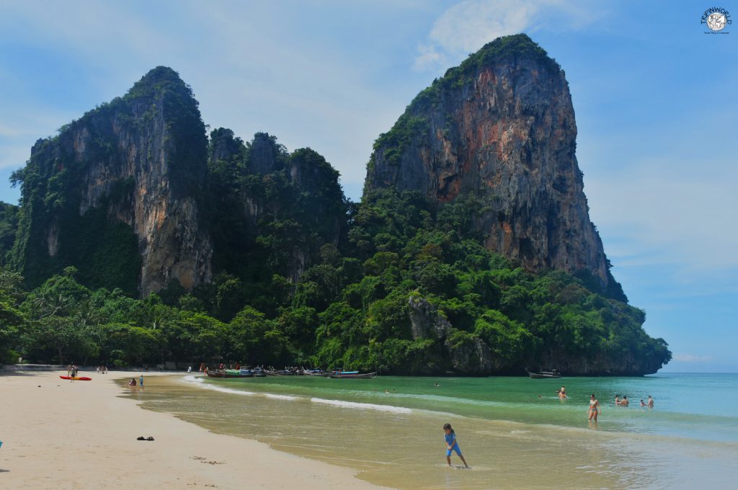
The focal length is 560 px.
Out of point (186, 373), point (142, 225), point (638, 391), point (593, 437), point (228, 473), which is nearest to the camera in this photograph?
point (228, 473)

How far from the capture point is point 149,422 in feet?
53.3

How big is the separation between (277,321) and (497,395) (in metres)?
37.1

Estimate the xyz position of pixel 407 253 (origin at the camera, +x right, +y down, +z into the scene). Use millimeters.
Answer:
(5311, 1142, 76812)

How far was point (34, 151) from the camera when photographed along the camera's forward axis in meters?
78.8

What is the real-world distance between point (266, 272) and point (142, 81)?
3316 centimetres

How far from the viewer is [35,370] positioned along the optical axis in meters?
37.6

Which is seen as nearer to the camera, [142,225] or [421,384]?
[421,384]

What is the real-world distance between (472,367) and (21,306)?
4307cm

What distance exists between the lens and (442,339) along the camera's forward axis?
56750 mm

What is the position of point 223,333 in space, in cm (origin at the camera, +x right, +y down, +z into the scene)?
(-1512, 919, 5806)

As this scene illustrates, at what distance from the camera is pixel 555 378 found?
59.9m

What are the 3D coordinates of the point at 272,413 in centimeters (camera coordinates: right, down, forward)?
(-366, 635, 2103)

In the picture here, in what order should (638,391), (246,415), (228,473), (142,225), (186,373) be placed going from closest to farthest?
1. (228,473)
2. (246,415)
3. (638,391)
4. (186,373)
5. (142,225)

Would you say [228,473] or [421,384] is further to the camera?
[421,384]

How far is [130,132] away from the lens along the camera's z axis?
7681 cm

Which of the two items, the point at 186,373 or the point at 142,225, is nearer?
the point at 186,373

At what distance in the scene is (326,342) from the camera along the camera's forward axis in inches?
2411

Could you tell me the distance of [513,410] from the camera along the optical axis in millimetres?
24406

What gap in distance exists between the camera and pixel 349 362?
5712 cm

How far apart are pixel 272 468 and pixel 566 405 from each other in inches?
810

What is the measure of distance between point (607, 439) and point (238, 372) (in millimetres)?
37906

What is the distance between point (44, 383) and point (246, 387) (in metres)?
12.4
